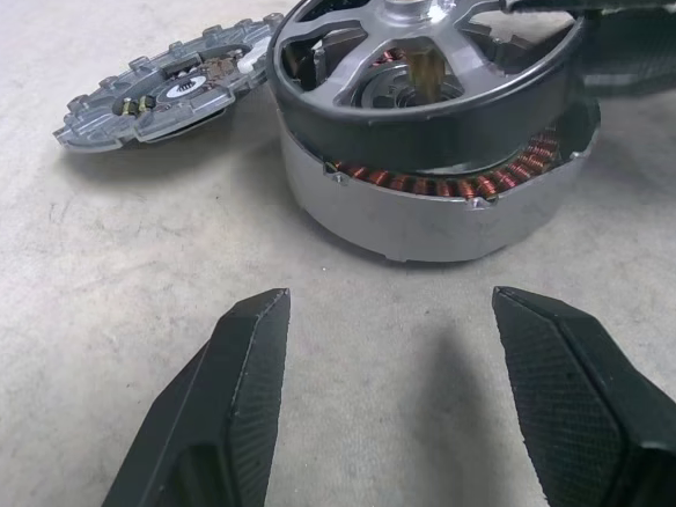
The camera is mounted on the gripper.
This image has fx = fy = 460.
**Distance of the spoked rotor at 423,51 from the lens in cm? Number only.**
9

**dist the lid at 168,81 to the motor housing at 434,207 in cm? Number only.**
10

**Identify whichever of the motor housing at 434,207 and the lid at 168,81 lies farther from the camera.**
lid

